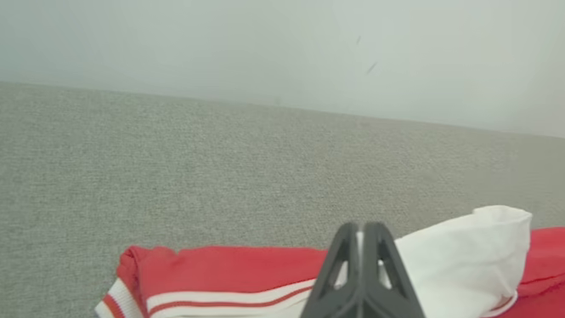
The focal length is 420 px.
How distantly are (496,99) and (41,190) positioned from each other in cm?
66.1

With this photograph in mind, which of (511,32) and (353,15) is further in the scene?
(511,32)

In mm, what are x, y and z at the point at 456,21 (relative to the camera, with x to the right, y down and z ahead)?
(241, -193, 563)

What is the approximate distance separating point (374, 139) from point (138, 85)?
0.277 metres

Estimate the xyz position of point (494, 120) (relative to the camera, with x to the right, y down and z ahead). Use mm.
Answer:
(374, -71, 695)

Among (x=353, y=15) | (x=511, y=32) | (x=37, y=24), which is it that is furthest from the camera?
(x=511, y=32)

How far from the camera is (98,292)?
7.38 inches

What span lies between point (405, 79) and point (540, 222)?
32.9cm

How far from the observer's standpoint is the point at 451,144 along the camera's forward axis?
0.417 meters

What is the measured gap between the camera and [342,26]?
525mm

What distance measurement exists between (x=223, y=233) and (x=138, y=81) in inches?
12.67

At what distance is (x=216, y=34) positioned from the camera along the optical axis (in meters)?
0.493

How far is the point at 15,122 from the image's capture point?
281 millimetres

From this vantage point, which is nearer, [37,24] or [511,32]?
[37,24]

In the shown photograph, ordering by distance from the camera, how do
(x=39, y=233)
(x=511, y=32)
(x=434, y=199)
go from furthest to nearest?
(x=511, y=32) > (x=434, y=199) > (x=39, y=233)

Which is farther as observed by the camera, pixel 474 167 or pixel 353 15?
pixel 353 15

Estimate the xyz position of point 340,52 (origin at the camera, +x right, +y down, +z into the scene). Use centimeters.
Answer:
(7.5, -13.7, 54.4)

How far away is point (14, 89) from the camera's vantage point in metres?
0.326

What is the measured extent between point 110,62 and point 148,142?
230 millimetres

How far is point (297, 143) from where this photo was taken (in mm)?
333

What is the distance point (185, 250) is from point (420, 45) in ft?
1.597

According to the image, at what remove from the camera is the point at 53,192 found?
232mm

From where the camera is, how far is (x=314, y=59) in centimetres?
54.1
